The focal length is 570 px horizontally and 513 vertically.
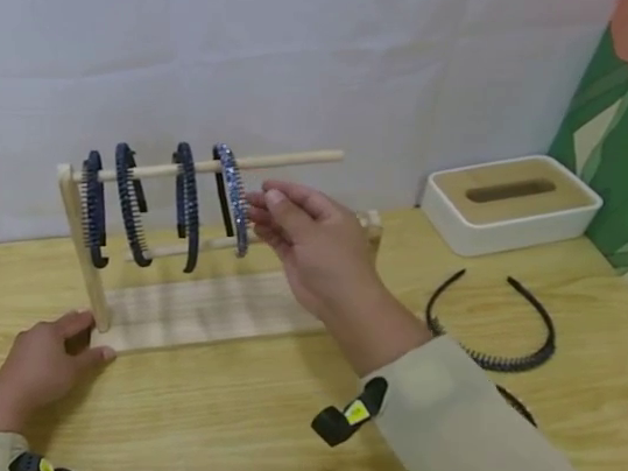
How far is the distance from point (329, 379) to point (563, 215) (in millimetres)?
382

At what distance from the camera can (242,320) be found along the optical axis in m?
0.664

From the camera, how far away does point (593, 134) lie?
2.585ft

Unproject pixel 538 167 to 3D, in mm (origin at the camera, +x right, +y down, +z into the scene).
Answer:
(286, -98, 823)

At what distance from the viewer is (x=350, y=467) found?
1.837 feet

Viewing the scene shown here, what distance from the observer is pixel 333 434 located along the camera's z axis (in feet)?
1.537

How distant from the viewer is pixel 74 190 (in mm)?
480

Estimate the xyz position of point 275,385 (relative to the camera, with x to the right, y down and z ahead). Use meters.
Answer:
(-0.043, 0.179, 0.618)

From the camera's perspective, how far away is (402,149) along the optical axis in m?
0.782

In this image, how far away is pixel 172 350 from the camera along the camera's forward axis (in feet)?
2.045

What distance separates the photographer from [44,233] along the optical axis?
714 mm

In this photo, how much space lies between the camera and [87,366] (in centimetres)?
56.9

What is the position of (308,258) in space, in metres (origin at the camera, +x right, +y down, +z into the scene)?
(-0.005, 0.022, 0.489)

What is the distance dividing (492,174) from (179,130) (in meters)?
0.416

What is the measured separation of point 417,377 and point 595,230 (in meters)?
0.460
